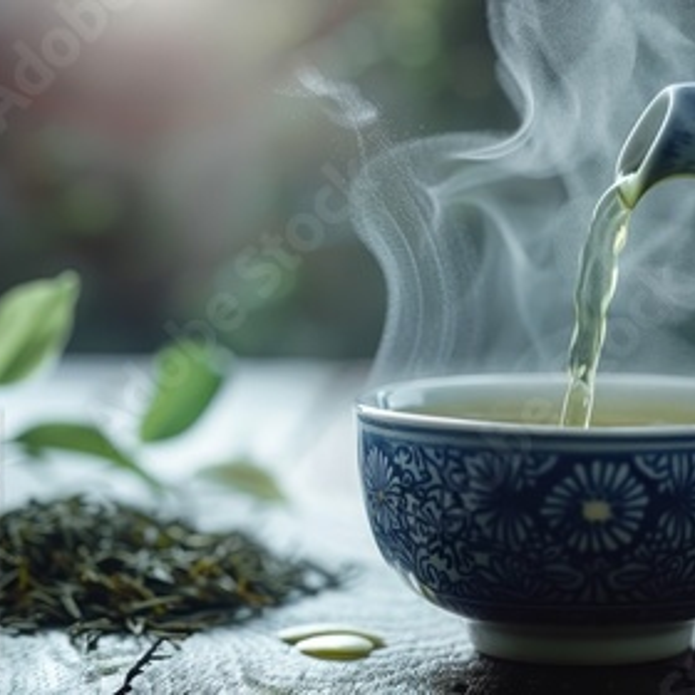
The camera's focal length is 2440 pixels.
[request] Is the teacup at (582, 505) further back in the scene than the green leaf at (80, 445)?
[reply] no
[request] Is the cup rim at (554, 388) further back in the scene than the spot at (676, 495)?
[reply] yes
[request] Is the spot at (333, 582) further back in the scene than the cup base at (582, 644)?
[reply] yes
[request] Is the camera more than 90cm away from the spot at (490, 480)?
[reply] no
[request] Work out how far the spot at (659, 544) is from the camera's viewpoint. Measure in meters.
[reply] The z-distance from the camera to the spot at (659, 544) is 0.437m.
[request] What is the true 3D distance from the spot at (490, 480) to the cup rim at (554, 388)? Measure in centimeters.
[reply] The 3D distance between the spot at (490, 480) and the cup rim at (554, 388) comes to 7.1cm.
